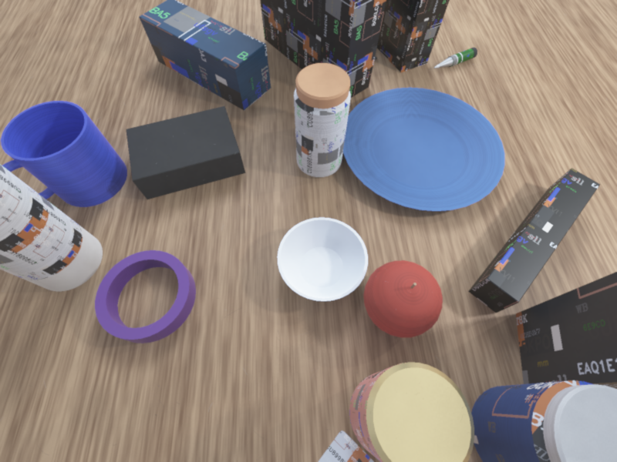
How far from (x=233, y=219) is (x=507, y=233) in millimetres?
351

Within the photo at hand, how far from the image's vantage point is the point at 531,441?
0.736ft

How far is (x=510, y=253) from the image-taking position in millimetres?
350

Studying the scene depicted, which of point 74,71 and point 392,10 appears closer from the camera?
point 392,10

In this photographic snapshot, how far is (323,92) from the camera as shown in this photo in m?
0.336

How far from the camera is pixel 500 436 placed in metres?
0.261

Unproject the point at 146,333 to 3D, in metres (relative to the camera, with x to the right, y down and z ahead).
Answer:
(-0.165, 0.105, 0.331)

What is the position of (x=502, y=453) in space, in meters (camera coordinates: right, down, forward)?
(0.155, 0.177, 0.259)

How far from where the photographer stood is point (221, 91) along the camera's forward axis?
1.670ft

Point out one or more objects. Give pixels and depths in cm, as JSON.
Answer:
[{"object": "can", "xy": [412, 416], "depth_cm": 22.3}, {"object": "bowl", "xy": [322, 259], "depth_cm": 39.1}, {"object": "mug", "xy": [71, 167], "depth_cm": 36.9}, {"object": "plate", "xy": [423, 148], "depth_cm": 47.1}]

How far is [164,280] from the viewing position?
1.253 ft

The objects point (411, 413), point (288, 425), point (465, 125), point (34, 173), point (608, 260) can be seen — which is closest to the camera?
point (411, 413)

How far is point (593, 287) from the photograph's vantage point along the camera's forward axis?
26.5 centimetres

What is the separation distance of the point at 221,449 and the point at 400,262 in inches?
9.76

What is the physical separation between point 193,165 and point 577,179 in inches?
18.58

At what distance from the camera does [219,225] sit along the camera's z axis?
0.416 m

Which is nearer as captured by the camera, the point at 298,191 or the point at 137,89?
the point at 298,191

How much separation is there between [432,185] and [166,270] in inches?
14.12
